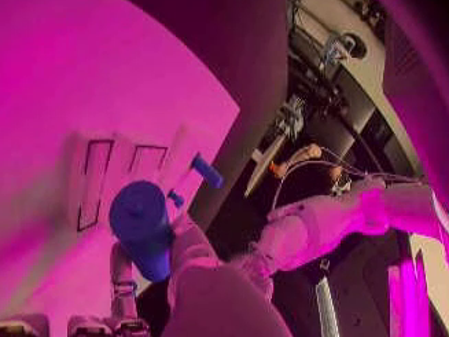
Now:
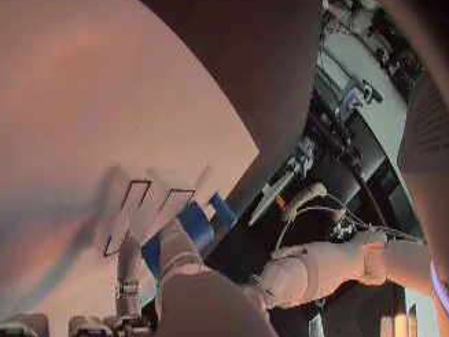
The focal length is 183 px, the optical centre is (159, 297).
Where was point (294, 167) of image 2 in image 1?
[284, 130]
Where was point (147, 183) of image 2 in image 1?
[109, 143]
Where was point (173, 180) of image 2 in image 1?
[140, 138]
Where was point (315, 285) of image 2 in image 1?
[316, 242]
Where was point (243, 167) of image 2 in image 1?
[225, 126]
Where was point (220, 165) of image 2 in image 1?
[196, 124]
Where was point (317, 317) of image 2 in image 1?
[323, 280]
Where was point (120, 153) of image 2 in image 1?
[76, 118]
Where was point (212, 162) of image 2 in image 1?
[185, 121]
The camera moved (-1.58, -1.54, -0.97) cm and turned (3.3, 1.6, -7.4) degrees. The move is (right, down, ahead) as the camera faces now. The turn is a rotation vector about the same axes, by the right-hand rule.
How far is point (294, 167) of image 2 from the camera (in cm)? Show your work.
Match in image 1: (284, 130)
Lens distortion: too large to triangulate
Depth ~ 108.9 cm
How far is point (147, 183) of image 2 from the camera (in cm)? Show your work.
Match in image 1: (109, 143)
Lens distortion: too large to triangulate
Depth ~ 10.6 cm
